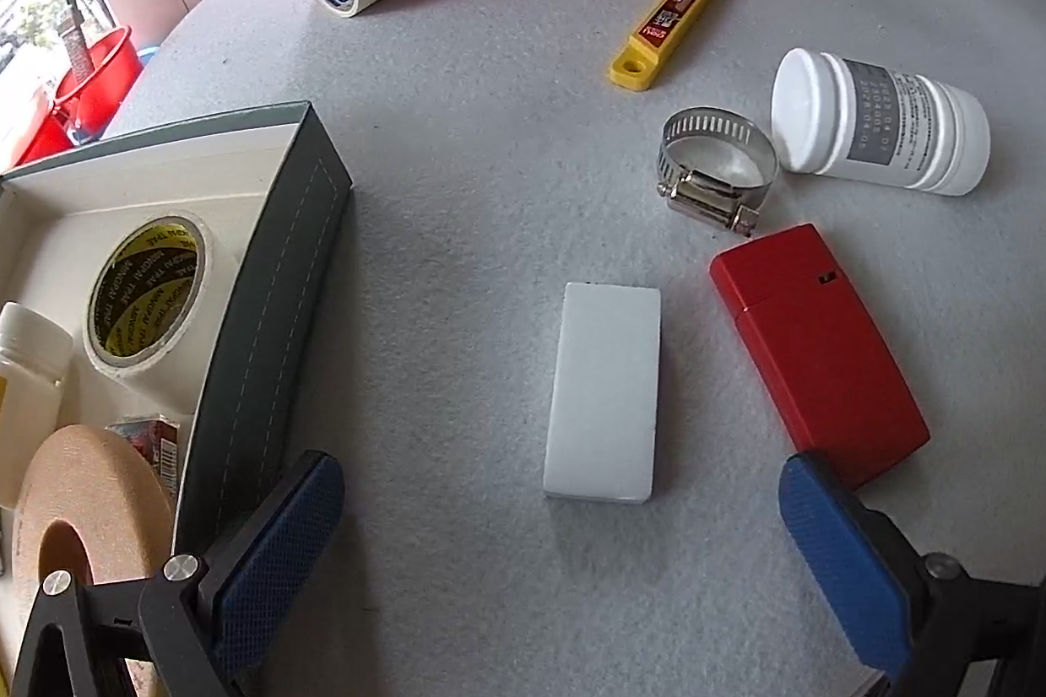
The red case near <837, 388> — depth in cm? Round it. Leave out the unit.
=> 11
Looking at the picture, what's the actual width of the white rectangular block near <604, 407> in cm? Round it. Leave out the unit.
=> 2
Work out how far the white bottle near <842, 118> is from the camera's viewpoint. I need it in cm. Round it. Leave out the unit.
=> 12
